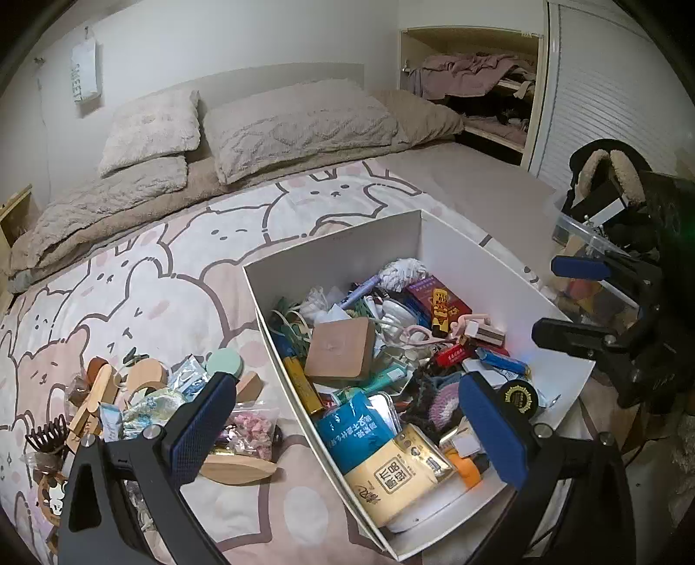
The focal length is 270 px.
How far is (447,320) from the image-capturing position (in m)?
0.324

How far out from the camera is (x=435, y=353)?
0.293 metres

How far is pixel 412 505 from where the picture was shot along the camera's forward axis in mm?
147

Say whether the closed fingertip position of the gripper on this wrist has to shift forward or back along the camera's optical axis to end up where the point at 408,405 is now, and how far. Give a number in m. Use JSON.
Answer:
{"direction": "forward", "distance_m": 0.116}

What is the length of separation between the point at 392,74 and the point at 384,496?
166.6cm

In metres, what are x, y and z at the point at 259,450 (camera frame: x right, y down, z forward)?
(-0.087, 0.154, 0.229)

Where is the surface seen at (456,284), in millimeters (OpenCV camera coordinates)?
(160, -19, 361)

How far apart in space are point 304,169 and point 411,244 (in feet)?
1.838

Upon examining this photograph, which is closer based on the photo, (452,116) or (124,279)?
(124,279)

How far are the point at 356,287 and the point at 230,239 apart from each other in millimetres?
319

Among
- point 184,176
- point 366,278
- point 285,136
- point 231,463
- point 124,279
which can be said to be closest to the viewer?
point 231,463

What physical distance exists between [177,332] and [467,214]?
64.3cm

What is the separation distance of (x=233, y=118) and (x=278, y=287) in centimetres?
80.5

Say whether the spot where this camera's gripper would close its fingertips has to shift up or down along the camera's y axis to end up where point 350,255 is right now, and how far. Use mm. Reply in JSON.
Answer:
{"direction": "up", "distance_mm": 92}

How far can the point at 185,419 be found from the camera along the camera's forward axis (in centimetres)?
7.3

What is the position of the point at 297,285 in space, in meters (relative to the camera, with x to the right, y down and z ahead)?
(-0.061, -0.016, 0.341)

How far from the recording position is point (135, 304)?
397mm

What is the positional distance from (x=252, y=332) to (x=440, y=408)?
0.874ft

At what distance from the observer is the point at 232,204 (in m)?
0.637

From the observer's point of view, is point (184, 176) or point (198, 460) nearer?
point (198, 460)

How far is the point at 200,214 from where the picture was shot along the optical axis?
0.614m

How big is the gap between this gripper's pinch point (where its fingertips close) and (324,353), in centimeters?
15.4

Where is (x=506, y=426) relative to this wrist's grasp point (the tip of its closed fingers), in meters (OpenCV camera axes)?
(0.053, 0.007, -0.062)

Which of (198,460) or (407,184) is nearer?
(198,460)

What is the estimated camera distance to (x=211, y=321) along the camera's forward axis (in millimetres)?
375

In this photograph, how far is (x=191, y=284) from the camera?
43.1cm

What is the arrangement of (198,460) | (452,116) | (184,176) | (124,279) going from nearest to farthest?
(198,460) → (124,279) → (184,176) → (452,116)
